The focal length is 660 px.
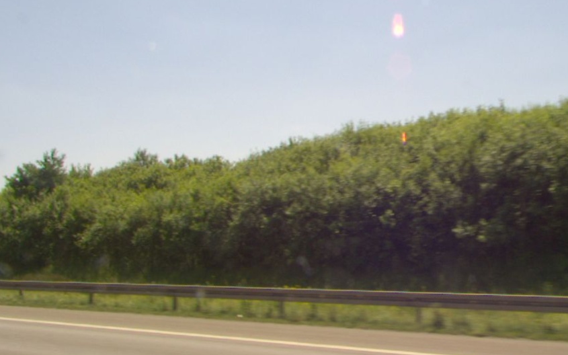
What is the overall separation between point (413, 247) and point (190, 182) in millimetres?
16694

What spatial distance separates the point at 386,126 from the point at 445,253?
11215 millimetres

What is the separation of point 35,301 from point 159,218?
9.74 meters

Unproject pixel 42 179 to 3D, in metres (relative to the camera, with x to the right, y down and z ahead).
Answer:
(-14.79, 0.31, 45.01)

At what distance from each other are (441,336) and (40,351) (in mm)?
6973

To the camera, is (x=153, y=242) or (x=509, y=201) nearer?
(x=509, y=201)

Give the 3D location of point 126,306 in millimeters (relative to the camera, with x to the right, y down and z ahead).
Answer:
(-4488, 3614, 19943)

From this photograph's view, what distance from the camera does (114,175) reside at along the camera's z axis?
4525cm

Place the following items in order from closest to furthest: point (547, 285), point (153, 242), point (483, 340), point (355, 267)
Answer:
point (483, 340)
point (547, 285)
point (355, 267)
point (153, 242)

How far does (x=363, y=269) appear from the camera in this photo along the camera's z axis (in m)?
26.8

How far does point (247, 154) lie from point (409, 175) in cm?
1285

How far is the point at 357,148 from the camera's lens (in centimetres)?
3188

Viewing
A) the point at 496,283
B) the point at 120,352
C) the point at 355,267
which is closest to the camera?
the point at 120,352

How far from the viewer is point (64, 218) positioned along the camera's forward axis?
40664 millimetres

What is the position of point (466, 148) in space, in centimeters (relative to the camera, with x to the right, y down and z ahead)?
(665, -107, 2358)

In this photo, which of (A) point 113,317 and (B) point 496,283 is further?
(B) point 496,283

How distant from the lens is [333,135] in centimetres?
3275

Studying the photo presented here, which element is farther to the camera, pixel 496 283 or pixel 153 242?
pixel 153 242

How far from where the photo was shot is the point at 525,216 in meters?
22.3

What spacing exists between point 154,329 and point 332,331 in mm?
3830

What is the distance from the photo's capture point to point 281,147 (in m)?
37.9

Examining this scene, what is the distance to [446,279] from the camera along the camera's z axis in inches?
915

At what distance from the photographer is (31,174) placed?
45518 millimetres
